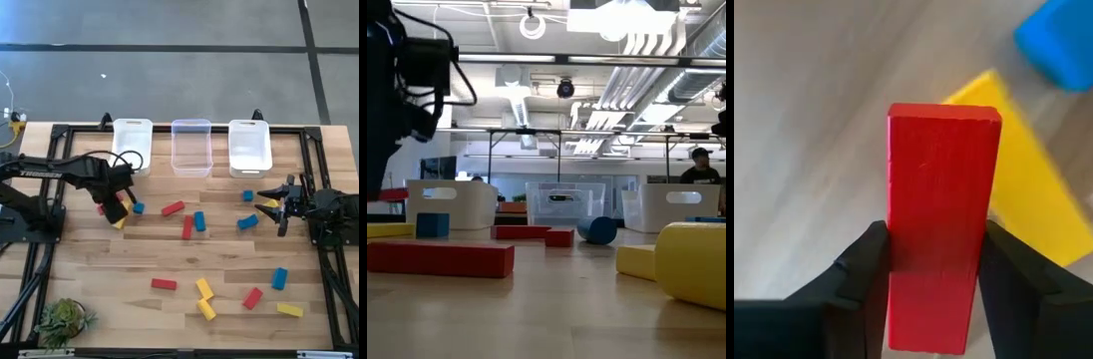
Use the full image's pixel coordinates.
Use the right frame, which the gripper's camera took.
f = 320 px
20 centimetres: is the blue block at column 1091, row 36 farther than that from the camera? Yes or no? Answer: No
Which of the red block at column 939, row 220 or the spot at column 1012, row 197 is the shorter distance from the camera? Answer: The red block at column 939, row 220
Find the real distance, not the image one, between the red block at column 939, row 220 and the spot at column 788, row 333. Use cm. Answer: 6.1 centimetres
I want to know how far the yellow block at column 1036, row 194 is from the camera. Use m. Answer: 0.137 metres
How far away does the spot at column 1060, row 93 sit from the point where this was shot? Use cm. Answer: 14.3 centimetres
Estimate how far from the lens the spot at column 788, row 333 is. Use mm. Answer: 35 millimetres
